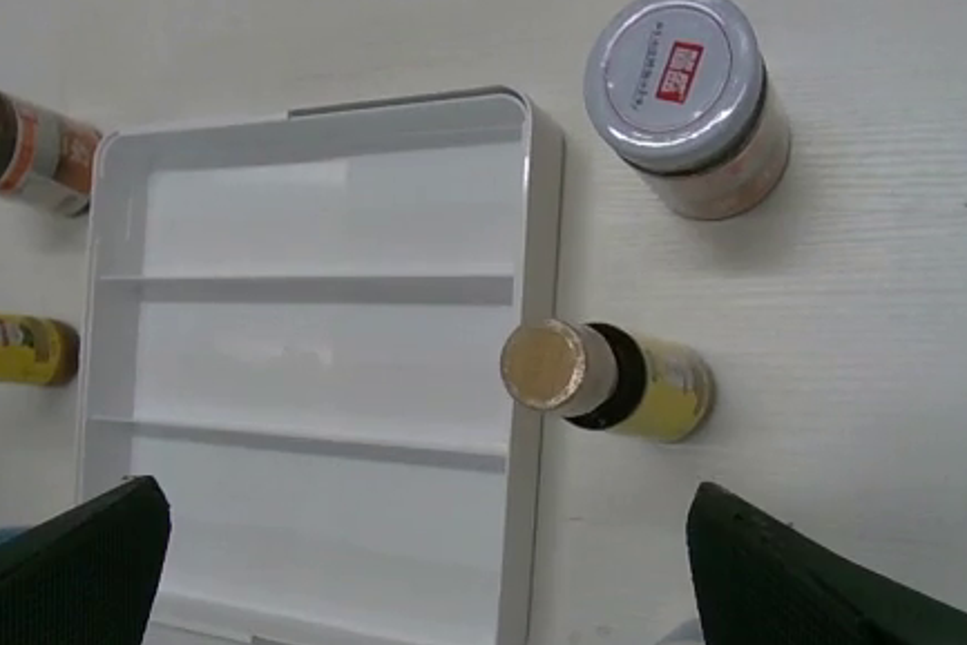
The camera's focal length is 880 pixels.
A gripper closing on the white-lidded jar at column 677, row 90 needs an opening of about 57 mm.
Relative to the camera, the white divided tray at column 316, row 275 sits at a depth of 452 mm.
